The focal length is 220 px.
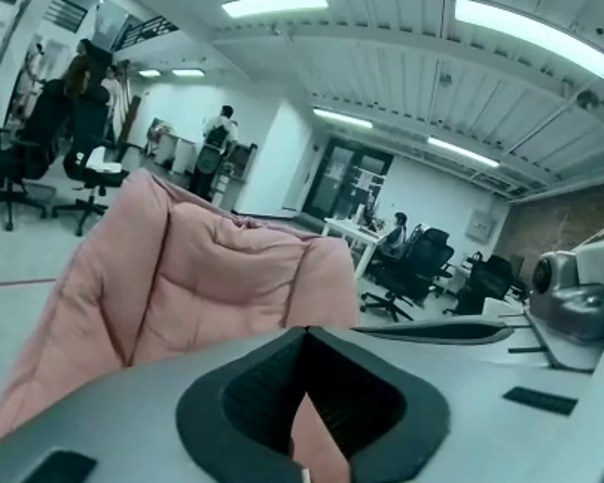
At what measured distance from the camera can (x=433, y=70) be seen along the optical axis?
1.972 m

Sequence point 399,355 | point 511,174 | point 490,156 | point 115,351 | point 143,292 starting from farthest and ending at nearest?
point 511,174 → point 490,156 → point 143,292 → point 115,351 → point 399,355

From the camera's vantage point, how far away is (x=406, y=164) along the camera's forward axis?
4398mm

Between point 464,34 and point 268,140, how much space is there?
3.205 m

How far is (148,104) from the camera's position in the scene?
4.150 meters

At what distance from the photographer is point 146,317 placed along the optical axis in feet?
1.432

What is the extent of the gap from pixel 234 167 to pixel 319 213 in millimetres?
2079

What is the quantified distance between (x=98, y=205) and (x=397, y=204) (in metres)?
4.926

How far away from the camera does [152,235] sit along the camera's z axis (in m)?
0.449

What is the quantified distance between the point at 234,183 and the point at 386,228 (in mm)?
2758

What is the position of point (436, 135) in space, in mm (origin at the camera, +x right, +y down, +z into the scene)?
(2268, -1729, 3177)

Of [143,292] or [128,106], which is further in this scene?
[128,106]

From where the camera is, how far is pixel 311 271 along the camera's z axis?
2.011 ft

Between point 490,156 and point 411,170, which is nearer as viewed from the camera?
point 490,156

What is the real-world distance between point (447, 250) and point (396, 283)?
2.196 feet

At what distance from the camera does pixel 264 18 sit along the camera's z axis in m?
2.051

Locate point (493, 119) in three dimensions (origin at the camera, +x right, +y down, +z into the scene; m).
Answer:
(2.655, -1.617, 2.260)

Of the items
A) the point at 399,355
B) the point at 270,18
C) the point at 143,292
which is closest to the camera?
the point at 399,355

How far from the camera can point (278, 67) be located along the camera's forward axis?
10.550 ft

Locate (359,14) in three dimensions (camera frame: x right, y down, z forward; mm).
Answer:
(583, -2272, 1566)

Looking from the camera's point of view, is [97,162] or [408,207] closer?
[97,162]

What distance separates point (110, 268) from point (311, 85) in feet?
14.494

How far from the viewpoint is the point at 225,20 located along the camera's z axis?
222.4 centimetres
